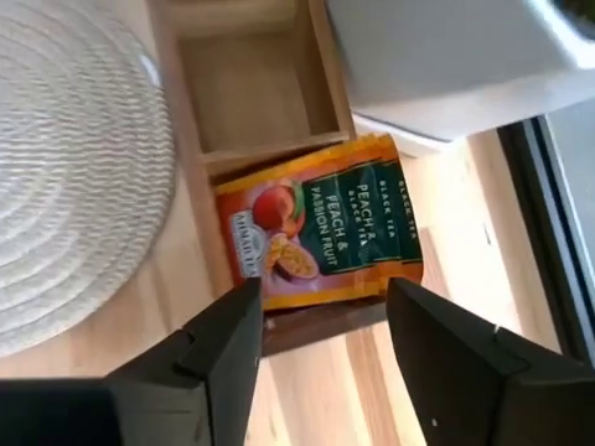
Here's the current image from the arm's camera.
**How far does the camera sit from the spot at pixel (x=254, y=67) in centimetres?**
The spot at pixel (x=254, y=67) sits 21.5 cm from the camera.

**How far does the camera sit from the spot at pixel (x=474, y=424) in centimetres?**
The spot at pixel (x=474, y=424) sits 6.6 cm from the camera.

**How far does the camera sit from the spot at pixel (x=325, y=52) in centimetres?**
The spot at pixel (x=325, y=52) sits 18.6 cm from the camera.

